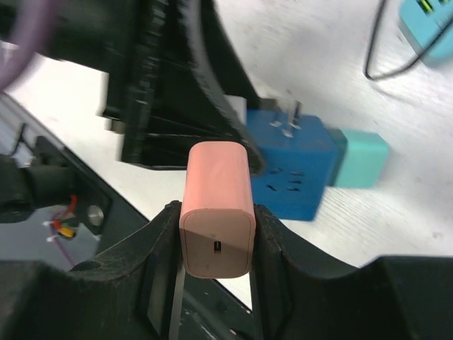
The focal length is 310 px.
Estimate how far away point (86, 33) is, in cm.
15.1
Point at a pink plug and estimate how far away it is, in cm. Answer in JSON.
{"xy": [217, 205], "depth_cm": 10.5}
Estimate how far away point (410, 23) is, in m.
0.208
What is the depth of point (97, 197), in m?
0.445
